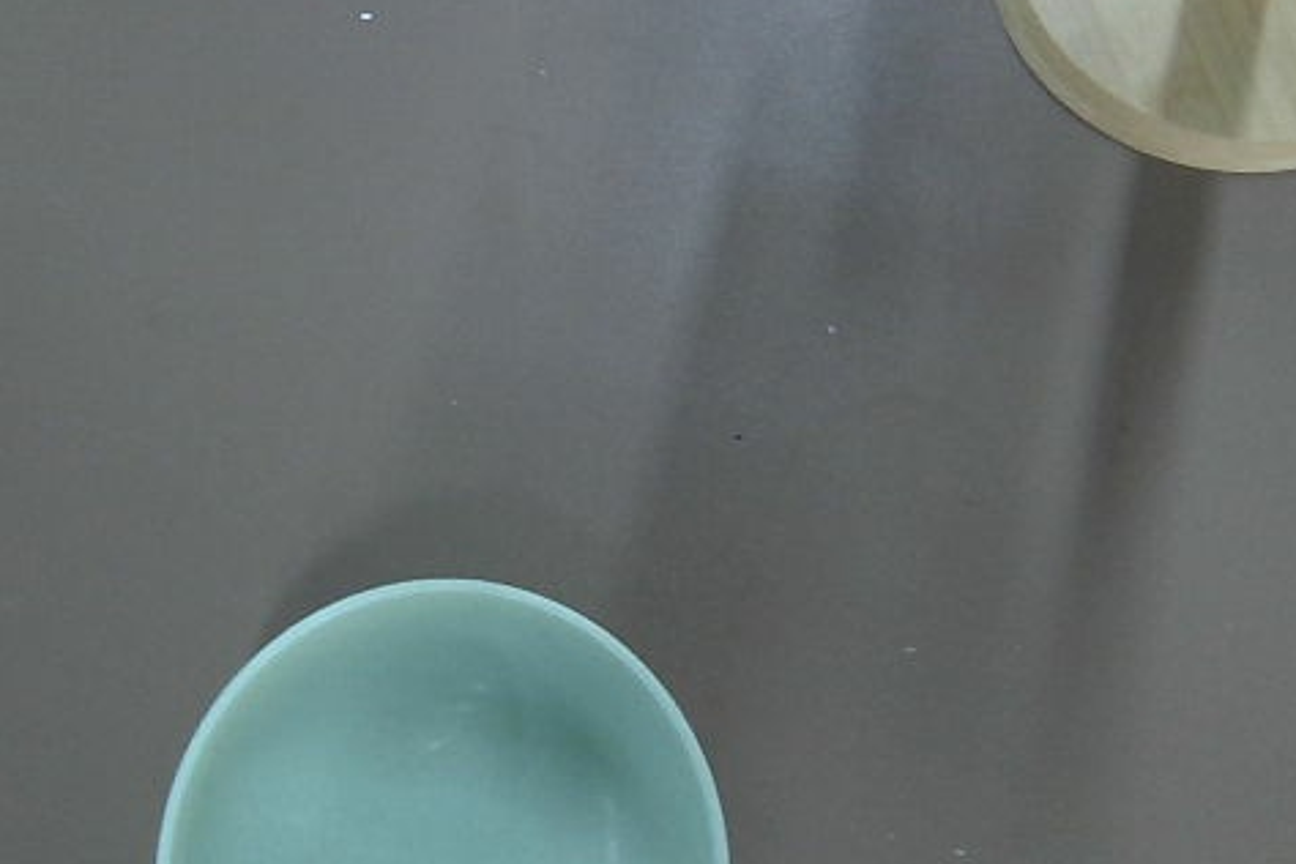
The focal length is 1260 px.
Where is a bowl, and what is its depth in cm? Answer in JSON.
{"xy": [441, 840], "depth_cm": 34.8}
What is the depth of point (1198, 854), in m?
0.344
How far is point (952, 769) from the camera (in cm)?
35.1
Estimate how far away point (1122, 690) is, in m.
0.355
